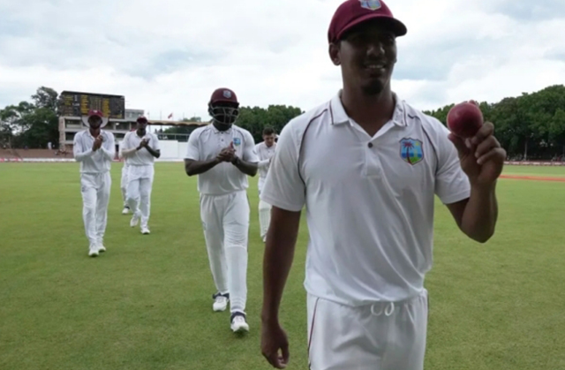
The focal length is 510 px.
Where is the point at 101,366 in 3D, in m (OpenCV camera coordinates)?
(-1.57, 1.57, 4.44)

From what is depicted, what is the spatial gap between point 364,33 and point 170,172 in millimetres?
37289

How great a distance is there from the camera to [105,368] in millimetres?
4404

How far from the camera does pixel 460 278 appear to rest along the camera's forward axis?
7174 millimetres

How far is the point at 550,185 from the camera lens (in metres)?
24.6

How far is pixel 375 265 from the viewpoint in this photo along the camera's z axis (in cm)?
219

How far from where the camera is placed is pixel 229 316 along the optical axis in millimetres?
5766

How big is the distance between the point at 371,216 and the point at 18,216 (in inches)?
544

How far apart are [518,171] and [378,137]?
150 feet

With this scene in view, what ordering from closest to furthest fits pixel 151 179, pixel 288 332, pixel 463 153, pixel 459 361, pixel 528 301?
pixel 463 153, pixel 459 361, pixel 288 332, pixel 528 301, pixel 151 179

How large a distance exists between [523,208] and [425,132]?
14.5 meters

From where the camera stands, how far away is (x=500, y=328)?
17.0 feet

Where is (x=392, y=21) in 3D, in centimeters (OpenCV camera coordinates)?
(47, -70, 215)

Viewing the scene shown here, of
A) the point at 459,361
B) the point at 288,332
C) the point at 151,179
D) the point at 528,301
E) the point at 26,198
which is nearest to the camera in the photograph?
the point at 459,361

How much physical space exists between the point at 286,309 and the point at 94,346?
2.07 meters

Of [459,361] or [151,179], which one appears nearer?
[459,361]

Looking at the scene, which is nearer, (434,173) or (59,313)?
(434,173)

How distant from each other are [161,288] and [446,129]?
5.43 m

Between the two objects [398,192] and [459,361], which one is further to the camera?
[459,361]

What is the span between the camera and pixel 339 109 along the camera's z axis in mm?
2276

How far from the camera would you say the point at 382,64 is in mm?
2168

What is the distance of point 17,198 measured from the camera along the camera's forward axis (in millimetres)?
18611

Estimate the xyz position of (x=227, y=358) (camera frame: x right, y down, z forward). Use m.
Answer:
(-0.49, 1.56, 4.55)
